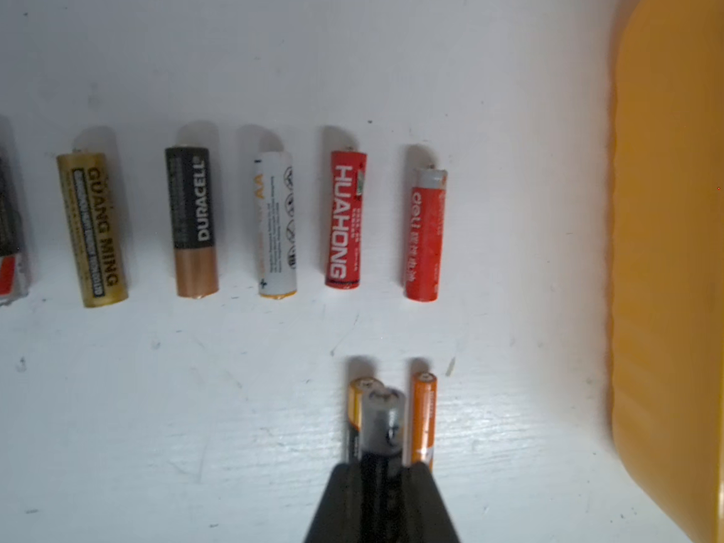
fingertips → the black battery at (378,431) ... 1.7 cm.
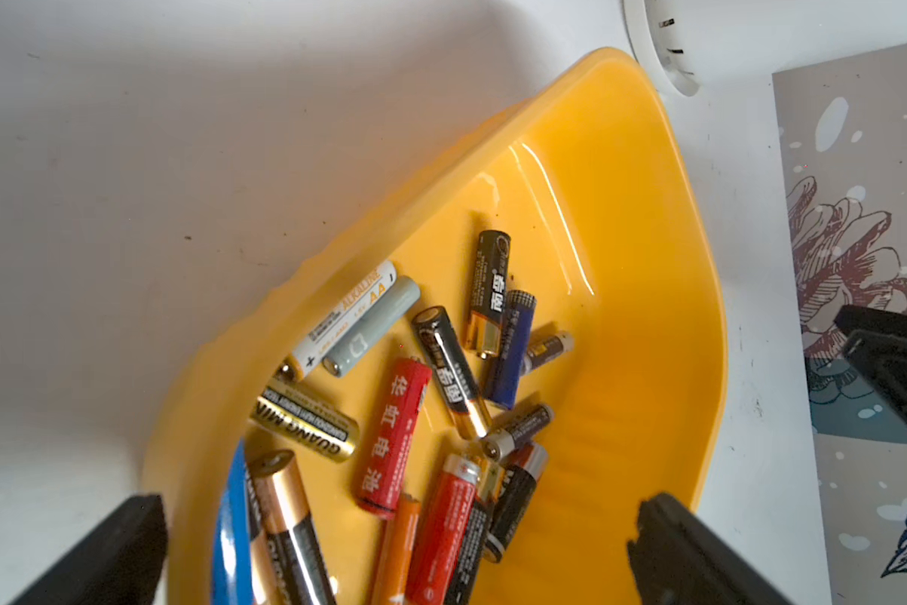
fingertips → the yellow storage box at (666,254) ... 20.2 cm.
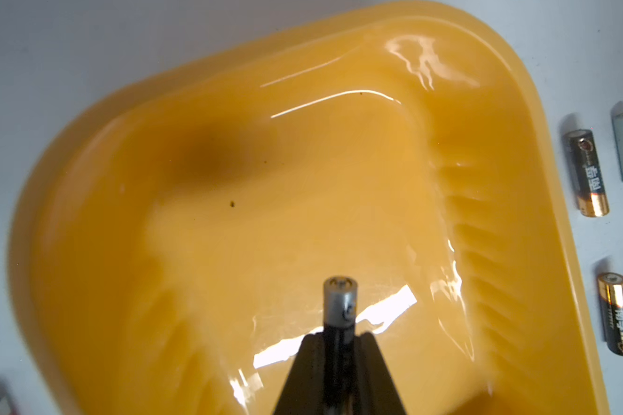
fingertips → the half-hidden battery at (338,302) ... 1.9 cm.
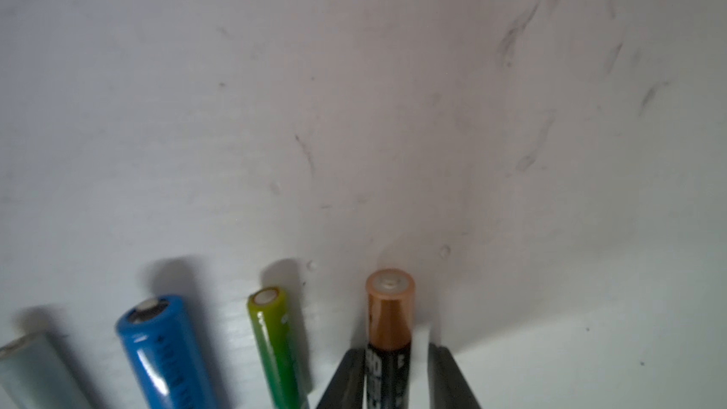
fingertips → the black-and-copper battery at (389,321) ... 3.0 cm.
